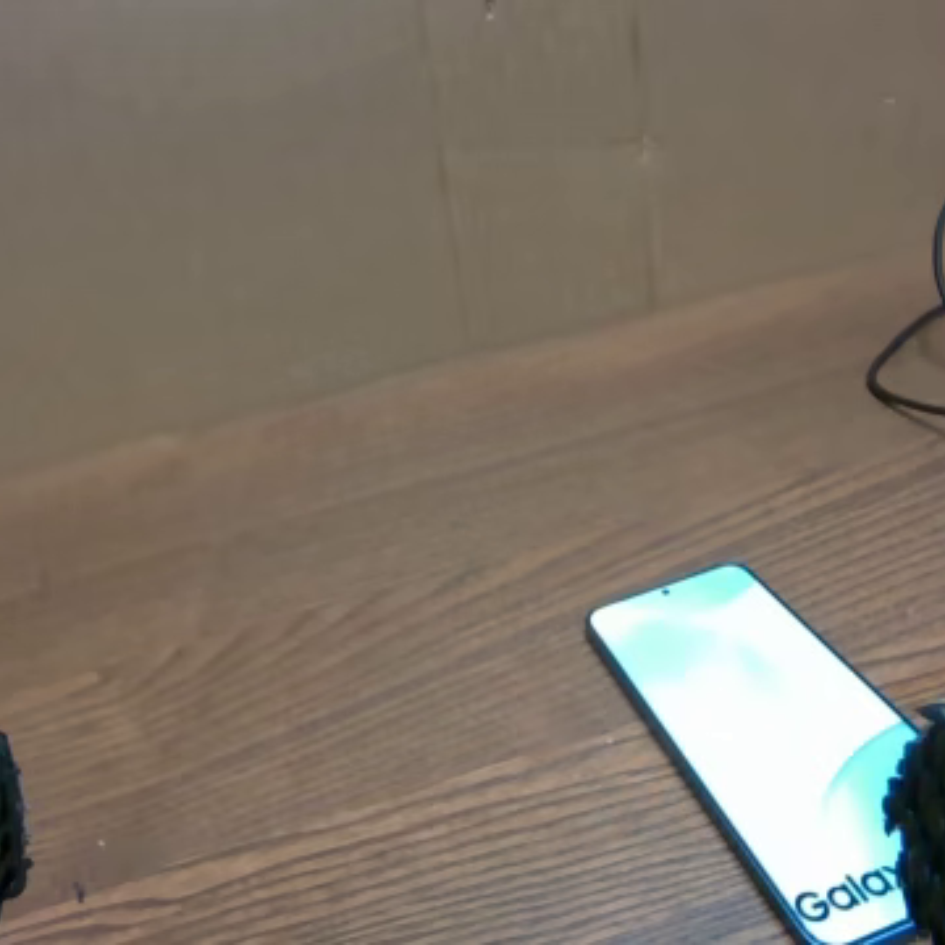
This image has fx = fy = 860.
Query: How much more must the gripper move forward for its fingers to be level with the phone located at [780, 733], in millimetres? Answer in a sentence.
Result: Counting only the direction the gripper points, the phone located at [780, 733] is ahead of the jaw tips by 151 mm.
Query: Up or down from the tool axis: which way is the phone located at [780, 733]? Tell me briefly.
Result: Shift down.
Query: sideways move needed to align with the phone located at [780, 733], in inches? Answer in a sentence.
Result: The TCP must translate sideways to align with the phone located at [780, 733], by 4.7 in to the right.
